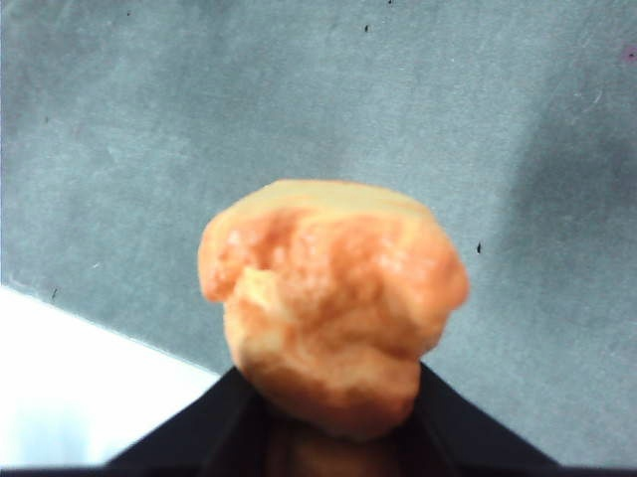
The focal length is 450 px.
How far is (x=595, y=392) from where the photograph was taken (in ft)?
0.787

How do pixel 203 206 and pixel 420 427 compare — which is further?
pixel 203 206

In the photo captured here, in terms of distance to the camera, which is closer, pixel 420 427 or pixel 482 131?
pixel 420 427

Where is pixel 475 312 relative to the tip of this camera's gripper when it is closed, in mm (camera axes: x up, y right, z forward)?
(-15, 86, 141)

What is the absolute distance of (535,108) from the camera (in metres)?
0.261

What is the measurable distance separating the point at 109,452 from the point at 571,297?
0.351 m

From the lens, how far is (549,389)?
0.813 feet

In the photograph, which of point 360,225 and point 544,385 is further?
point 544,385

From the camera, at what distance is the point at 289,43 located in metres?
0.322

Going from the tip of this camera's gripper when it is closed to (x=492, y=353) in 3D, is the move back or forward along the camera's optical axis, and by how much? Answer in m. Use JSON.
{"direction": "forward", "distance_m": 0.136}

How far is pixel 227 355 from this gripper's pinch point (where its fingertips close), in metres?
0.219

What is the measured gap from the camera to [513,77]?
26.6cm

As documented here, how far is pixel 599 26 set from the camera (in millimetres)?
251

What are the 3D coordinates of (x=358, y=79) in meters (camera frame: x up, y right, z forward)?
(0.106, 0.022, 0.301)

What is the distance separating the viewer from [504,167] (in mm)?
265

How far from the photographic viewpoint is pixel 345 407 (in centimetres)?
7.2

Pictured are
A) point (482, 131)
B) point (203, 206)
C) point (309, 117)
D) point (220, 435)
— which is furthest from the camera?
point (203, 206)

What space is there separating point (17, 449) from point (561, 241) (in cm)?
46.4

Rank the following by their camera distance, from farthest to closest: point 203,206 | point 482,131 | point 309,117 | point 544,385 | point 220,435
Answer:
1. point 203,206
2. point 309,117
3. point 482,131
4. point 544,385
5. point 220,435

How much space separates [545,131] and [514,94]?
2.9 cm

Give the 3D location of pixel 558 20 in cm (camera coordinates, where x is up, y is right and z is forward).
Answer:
(12.5, 13.4, 25.9)

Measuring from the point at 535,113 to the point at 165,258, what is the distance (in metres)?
0.275

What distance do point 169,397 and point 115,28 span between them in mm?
308

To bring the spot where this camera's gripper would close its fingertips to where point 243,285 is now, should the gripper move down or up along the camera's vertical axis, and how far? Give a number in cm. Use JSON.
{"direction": "up", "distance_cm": 2.1}

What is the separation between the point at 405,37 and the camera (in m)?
0.292

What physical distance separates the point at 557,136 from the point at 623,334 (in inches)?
4.44

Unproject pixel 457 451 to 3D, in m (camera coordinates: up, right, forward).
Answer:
(-0.033, 0.020, 0.069)
